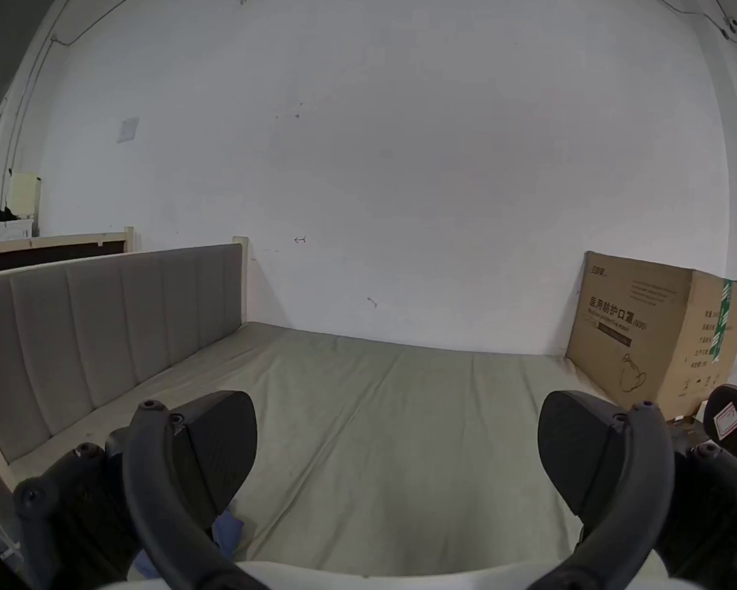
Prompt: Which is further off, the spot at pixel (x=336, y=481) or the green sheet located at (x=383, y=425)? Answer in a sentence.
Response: The green sheet located at (x=383, y=425) is further.

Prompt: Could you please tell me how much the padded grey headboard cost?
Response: I'm sorry, but the price can't be told from a photo.

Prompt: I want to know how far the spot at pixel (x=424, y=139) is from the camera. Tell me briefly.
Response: Looks like 98.9 cm.

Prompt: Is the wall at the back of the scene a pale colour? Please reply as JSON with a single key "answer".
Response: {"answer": "yes"}

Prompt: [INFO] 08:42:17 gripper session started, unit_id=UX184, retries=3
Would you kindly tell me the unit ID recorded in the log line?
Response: UX184

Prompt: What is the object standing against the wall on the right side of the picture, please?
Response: A brown cardboard box

